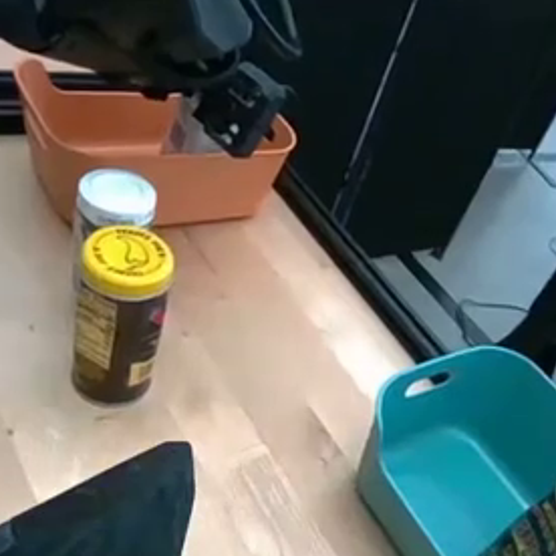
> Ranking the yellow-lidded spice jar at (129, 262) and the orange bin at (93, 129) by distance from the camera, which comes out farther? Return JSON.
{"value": "orange bin"}
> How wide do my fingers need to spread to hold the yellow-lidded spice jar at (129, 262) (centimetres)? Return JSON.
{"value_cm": 5.0}
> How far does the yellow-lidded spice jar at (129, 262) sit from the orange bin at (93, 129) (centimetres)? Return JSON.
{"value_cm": 28.5}
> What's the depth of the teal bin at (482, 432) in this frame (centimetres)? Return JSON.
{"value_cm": 48.3}
